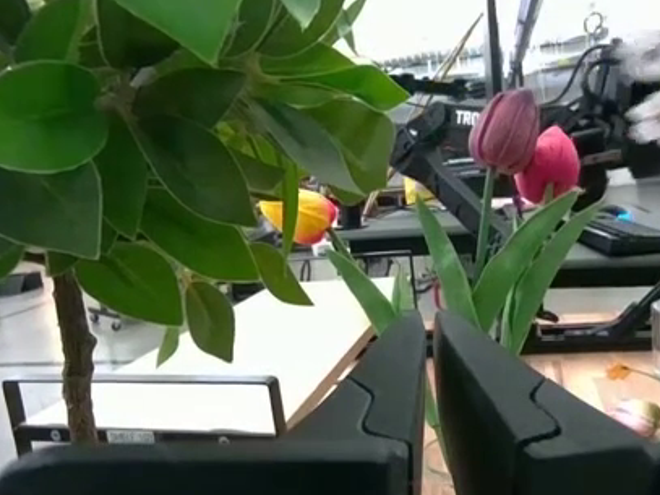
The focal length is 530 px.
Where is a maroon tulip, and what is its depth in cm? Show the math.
Location: (503, 133)
Opposite edges: (490, 167), (528, 91)
Size in the image = √((528 - 490)² + (167 - 91)²) = 85 px
Actual size ≈ 4.6 cm
Depth = focal length · actual size / size in the image = 530 · 4.6 / 85 = 28.7 cm
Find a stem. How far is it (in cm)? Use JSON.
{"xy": [75, 335], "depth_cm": 16.5}
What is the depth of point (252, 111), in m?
0.113
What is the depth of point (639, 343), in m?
0.723
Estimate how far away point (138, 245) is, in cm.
12.2
